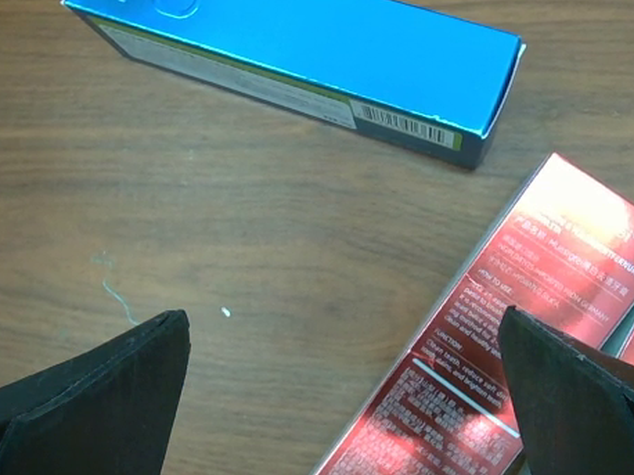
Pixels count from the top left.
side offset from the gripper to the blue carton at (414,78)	Right: 1.0 in
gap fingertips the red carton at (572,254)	3.8 in
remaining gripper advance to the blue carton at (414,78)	3.8 in
